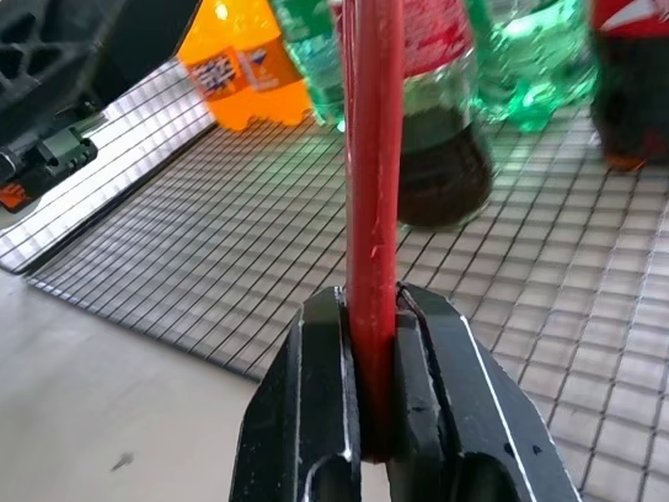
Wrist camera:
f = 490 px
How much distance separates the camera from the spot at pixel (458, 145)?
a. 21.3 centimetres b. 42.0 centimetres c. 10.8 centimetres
a

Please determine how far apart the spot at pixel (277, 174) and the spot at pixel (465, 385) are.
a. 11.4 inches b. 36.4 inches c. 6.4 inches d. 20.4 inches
a

